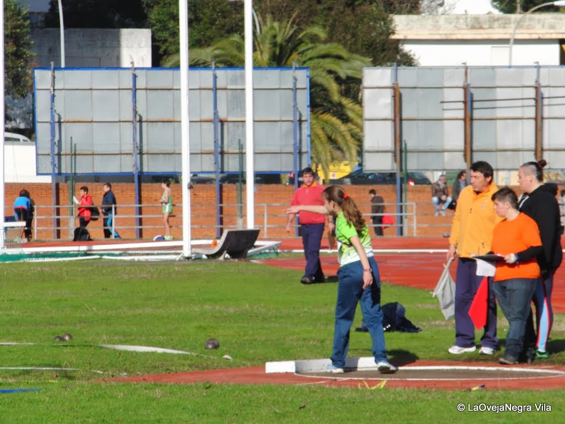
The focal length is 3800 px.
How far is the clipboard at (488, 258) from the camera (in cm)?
3130.0
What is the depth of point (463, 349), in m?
33.55
